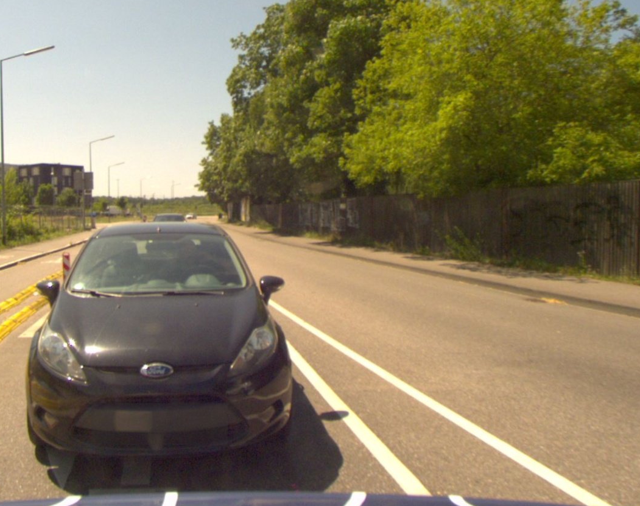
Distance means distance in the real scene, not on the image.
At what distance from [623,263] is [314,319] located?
7.70 metres

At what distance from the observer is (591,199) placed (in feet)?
46.5

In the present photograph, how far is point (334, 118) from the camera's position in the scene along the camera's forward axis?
24.6 metres

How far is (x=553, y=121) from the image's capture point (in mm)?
15680

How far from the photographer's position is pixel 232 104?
36.6m

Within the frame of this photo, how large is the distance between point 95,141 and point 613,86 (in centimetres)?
4405

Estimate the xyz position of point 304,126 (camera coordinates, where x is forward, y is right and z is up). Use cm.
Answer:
(2801, -102, 631)

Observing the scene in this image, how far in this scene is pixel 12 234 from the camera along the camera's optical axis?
24.2 meters

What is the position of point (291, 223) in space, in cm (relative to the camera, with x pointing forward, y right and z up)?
(3754, -227, 199)

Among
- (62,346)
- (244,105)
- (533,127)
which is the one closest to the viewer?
(62,346)

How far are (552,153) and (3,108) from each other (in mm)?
20149

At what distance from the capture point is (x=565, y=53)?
17.0 m

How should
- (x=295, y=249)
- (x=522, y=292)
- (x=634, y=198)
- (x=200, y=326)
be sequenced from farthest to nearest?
(x=295, y=249)
(x=634, y=198)
(x=522, y=292)
(x=200, y=326)

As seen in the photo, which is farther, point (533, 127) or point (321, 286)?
point (533, 127)

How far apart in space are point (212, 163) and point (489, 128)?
47.3 meters

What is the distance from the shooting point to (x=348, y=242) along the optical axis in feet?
83.0

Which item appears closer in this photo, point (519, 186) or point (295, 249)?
point (519, 186)

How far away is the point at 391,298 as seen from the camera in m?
11.7

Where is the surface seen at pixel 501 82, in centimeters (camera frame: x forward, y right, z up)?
(1636, 454, 460)

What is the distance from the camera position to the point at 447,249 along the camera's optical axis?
1933 cm

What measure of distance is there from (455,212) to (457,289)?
5792 mm

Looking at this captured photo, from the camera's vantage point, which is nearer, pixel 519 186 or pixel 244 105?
pixel 519 186

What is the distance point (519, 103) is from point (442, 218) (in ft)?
16.3
